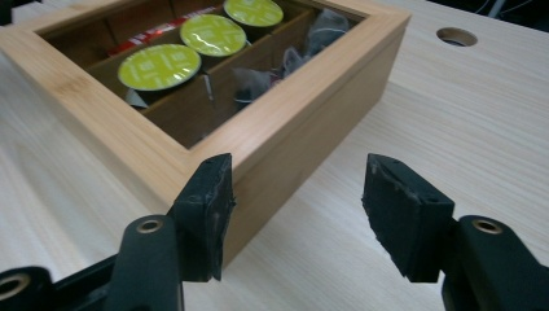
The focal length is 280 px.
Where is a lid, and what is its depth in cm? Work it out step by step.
Location: (158, 68)
Edge pixels: (120, 77), (200, 57)
Span in pixels = √((200 − 120)² + (77 − 57)²) = 82 px
Real span ≈ 5.3 cm
Depth = focal length × real span / span in pixels = 280 × 5.3 / 82 = 18.1 cm
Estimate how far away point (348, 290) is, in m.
0.174
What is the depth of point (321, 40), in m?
0.231
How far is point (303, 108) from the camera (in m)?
0.154
